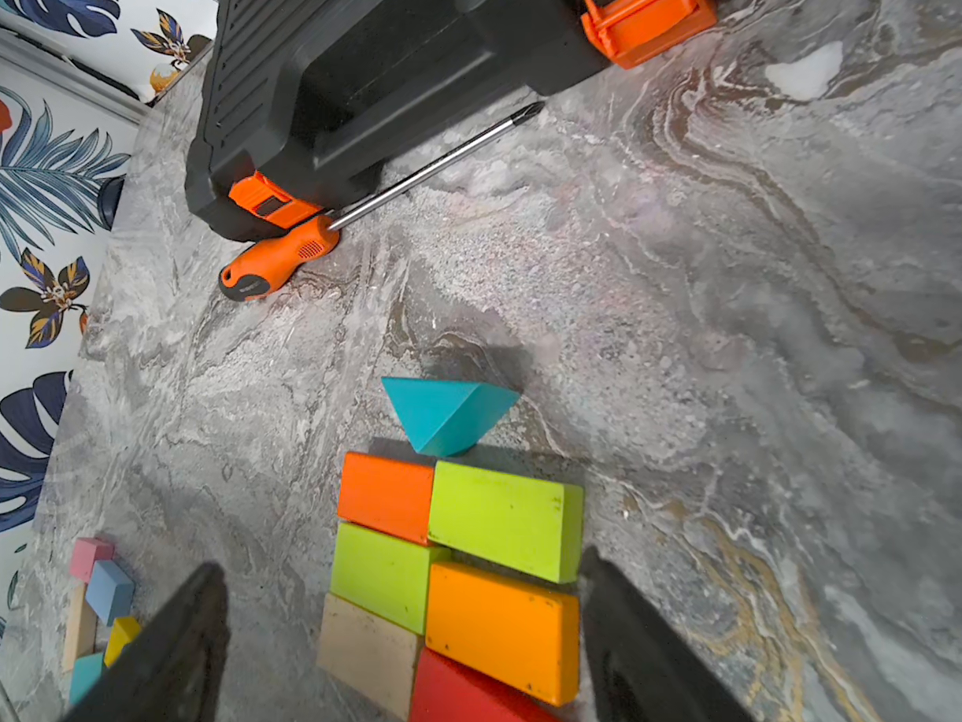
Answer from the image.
How far is the lime green rectangular block at pixel (512, 520) in front of your fingers, counting only the direction they point? Answer in mm.
77
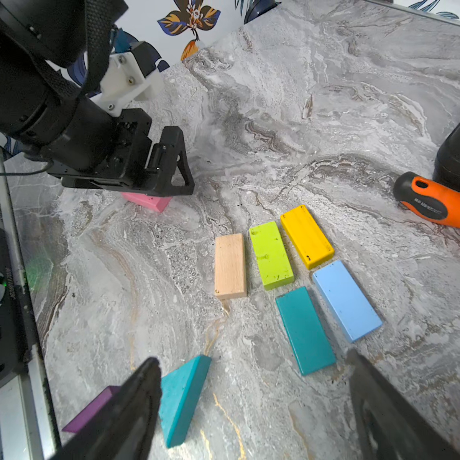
How far is the yellow block at pixel (310, 242) in front of your fingers, counting only the direction they point? Answer in mm.
156
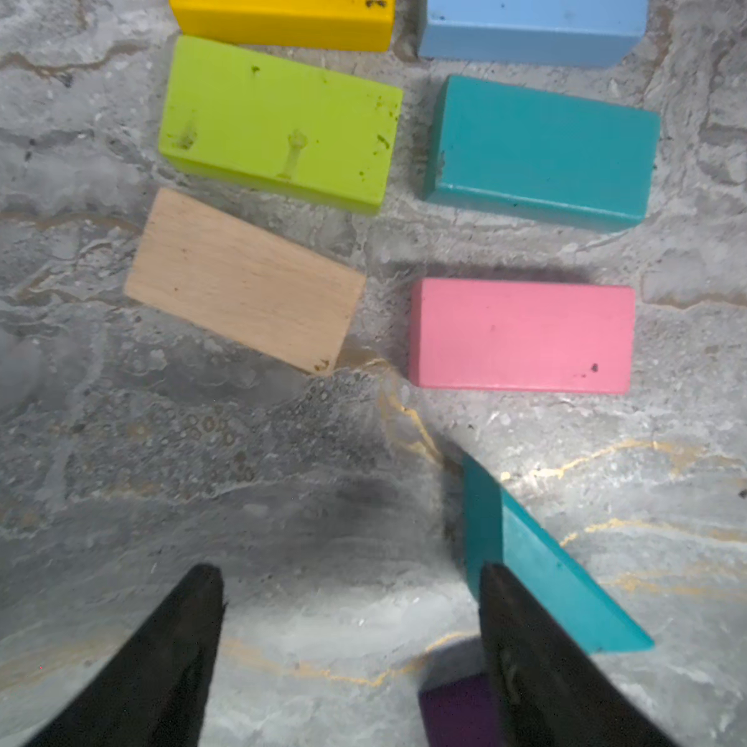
How far is the pink block at pixel (495, 333) in front of your fingers, counting only the direction they point? Answer in mm.
43
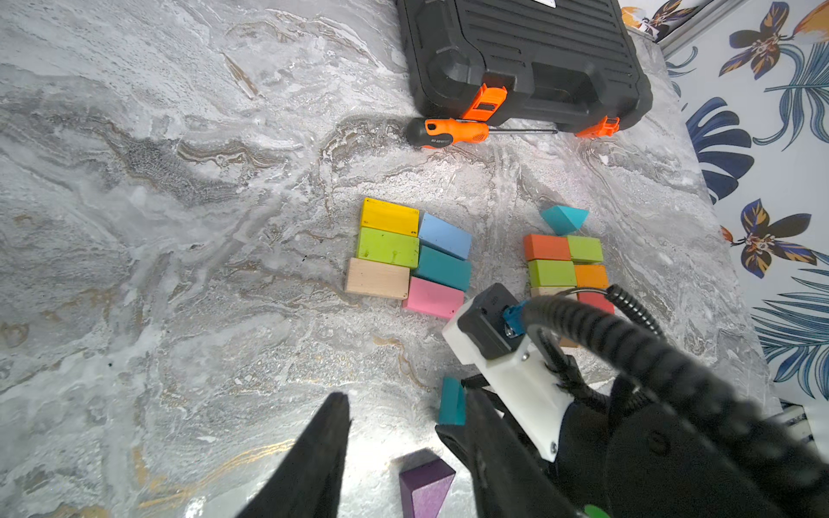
How far is the plain wood block at pixel (378, 279) in front of your fingers, counting only the direction they point? Answer in mm.
168
